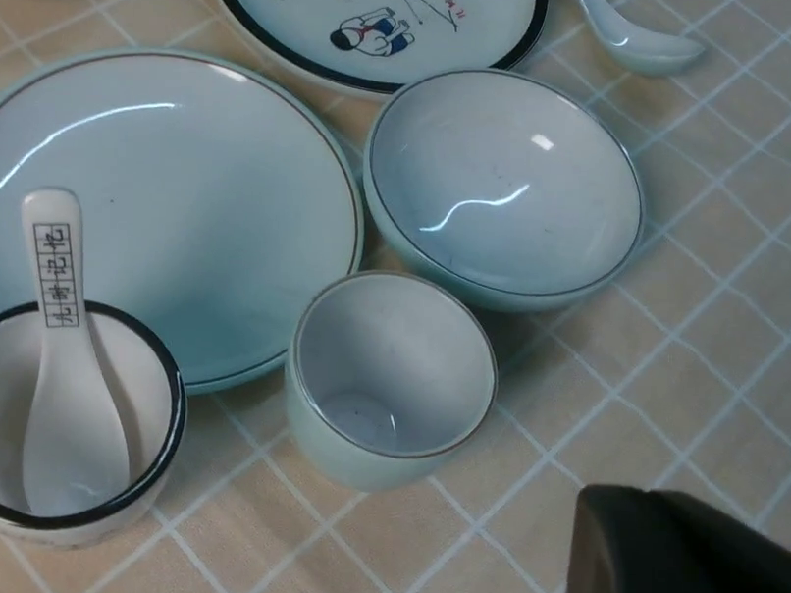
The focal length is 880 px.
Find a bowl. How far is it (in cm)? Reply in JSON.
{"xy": [391, 372], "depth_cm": 36.4}
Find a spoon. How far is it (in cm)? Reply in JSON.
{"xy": [77, 465], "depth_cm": 32.4}
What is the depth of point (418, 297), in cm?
32.9
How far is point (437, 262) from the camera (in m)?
0.371
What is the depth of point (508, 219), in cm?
43.2
